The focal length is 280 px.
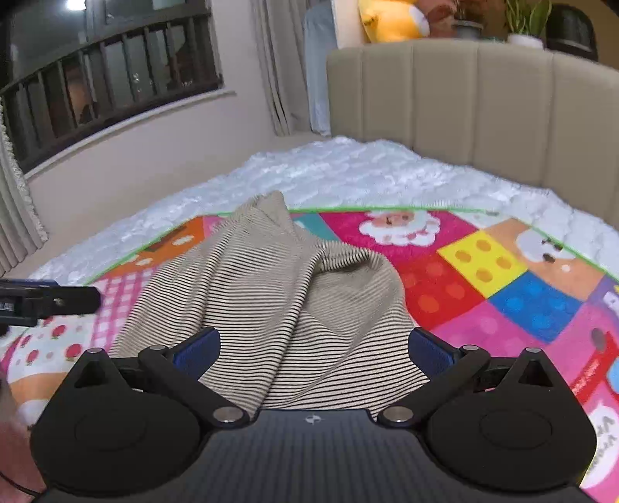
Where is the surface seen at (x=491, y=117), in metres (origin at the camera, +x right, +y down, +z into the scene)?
(0.414, -0.335, 0.514)

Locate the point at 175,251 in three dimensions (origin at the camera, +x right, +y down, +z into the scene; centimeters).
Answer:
(-23.6, -1.7, 45.4)

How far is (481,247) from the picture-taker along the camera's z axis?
354mm

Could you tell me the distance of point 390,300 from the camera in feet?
0.90

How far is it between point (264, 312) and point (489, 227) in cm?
35.4

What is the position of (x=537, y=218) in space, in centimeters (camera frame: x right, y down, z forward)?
(41.8, -8.2, 41.2)

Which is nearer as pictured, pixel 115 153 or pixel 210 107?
pixel 115 153

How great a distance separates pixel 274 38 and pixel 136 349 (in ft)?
5.68

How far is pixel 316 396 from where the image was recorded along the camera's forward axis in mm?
209

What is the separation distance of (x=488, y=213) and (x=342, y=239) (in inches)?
10.26

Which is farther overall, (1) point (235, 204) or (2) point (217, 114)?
(2) point (217, 114)

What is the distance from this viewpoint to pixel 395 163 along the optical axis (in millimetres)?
674

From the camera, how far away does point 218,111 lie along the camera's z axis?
144.8 centimetres

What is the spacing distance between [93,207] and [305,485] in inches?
67.37

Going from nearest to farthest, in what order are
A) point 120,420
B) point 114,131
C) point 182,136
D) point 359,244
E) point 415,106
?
1. point 120,420
2. point 359,244
3. point 415,106
4. point 114,131
5. point 182,136

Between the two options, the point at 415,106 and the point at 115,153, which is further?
the point at 115,153

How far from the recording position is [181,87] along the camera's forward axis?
1293 mm

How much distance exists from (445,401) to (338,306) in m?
0.24

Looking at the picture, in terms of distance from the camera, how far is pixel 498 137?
0.52 m

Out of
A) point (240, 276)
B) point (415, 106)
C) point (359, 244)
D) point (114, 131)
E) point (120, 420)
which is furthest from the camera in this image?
point (114, 131)

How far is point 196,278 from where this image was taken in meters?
0.32

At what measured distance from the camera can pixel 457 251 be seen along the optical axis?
1.167 feet

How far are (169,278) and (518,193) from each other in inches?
25.75
